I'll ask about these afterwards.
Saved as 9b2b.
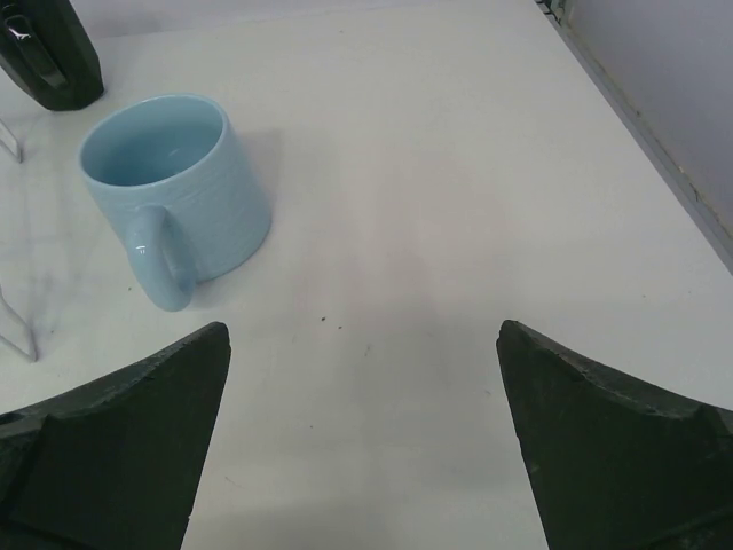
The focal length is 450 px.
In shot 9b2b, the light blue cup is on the left.
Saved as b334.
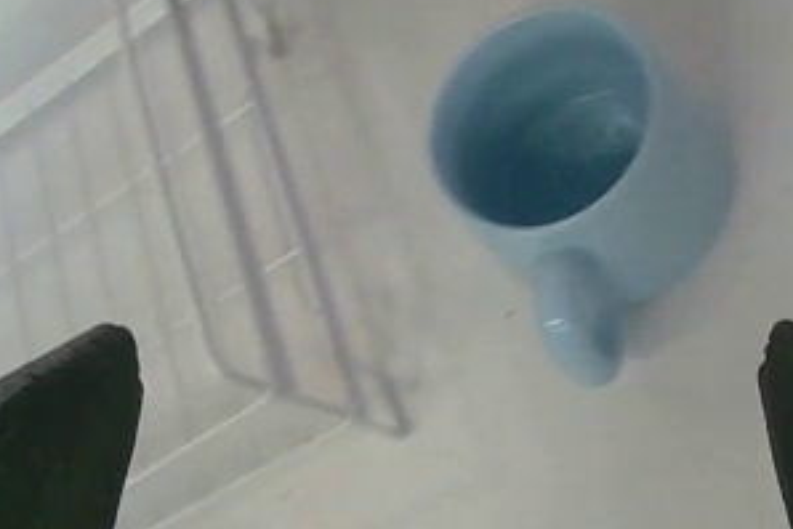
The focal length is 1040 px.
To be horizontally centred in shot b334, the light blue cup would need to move left.
